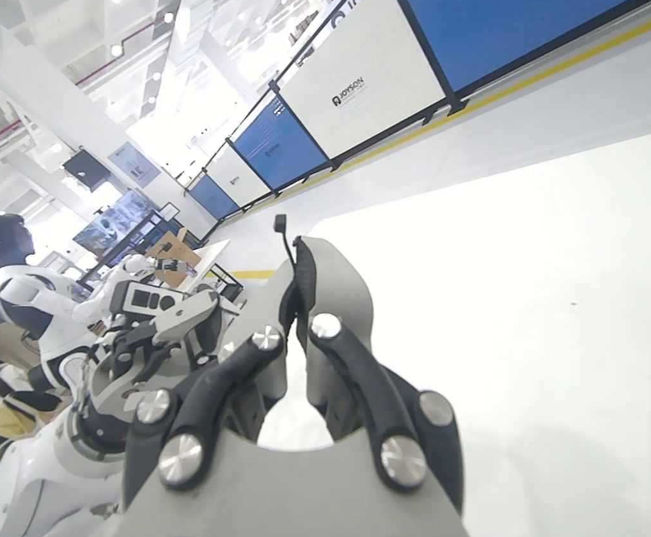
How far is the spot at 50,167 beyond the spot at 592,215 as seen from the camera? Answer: ~430cm.
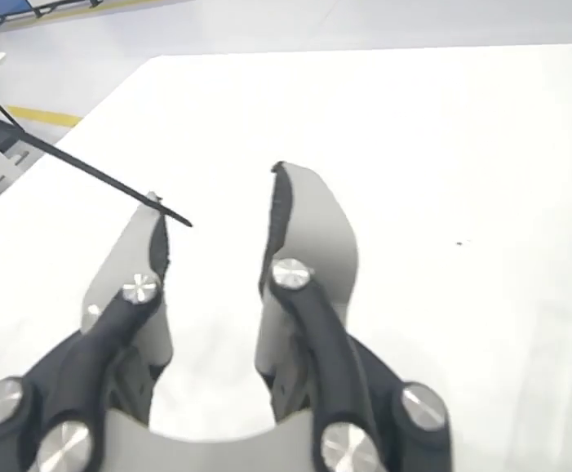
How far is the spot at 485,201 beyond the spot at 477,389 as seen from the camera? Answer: ~6cm.
